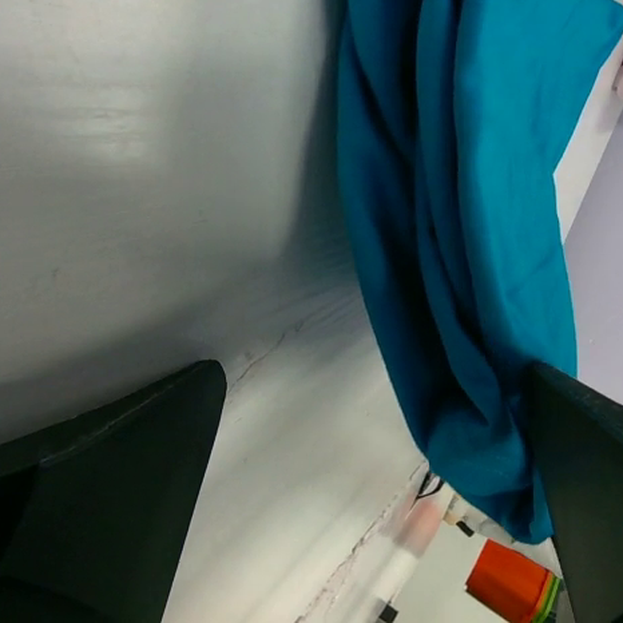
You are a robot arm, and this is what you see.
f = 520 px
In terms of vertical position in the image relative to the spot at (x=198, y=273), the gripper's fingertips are further down.
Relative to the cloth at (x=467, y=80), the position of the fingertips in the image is lower.
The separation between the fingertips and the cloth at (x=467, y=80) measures 79mm.
